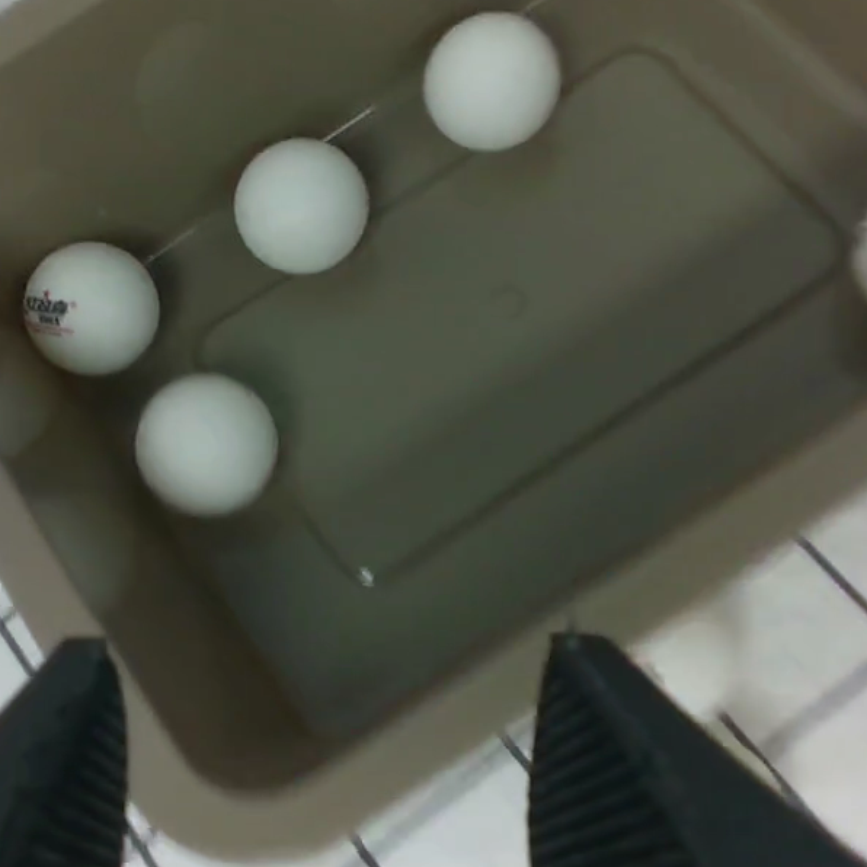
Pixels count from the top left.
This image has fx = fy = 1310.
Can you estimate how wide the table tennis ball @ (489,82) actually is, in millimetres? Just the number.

40

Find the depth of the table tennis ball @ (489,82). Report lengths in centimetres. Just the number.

37.9

